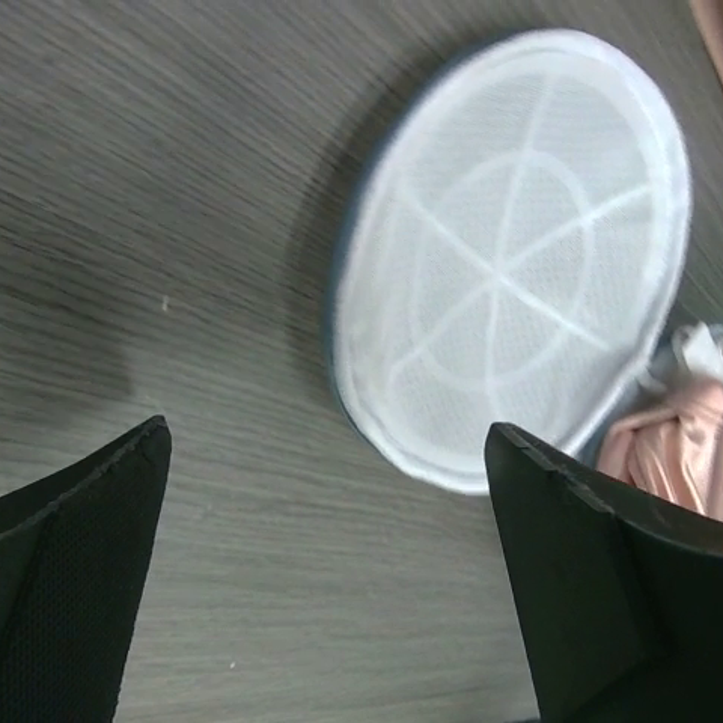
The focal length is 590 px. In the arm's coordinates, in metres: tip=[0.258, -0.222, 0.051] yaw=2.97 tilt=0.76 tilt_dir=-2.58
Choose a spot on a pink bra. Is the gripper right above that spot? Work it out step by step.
Pink bra: at (714, 452)
Spot straight below the gripper: (255, 381)
Gap right in the image ~ 0.181 m
Gap up in the image ~ -0.056 m
Image right, in the arm's axes = (cos(yaw), sin(yaw)) = (cos(2.97), sin(2.97)) = (-0.985, 0.171)
Image up, in the arm's axes = (-sin(yaw), cos(yaw)) = (-0.171, -0.985)
Move = gap right * image right + gap up * image up = 0.181 * (-0.985, 0.171) + (-0.056) * (-0.171, -0.985) = (-0.169, 0.086) m
Target = tip + move = (0.258, -0.222) + (-0.169, 0.086) = (0.089, -0.136) m
Distance to move = sqrt((-0.169)**2 + 0.086**2) = 0.190 m
Lined up (within 0.02 m)? 0.190 >= 0.02, so no
